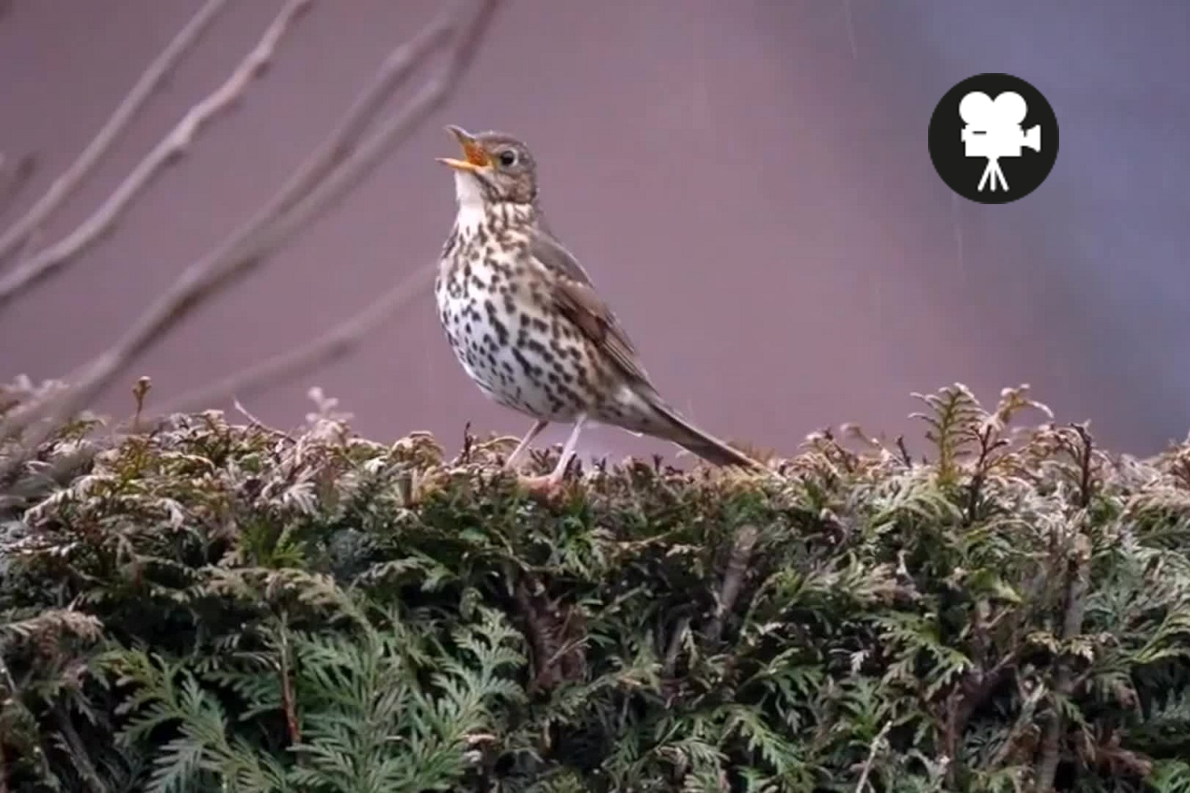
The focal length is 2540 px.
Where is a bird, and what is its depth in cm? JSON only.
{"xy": [542, 314], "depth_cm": 118.4}
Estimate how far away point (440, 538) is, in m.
0.89
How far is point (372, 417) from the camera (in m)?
1.50
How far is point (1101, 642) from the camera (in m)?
0.90
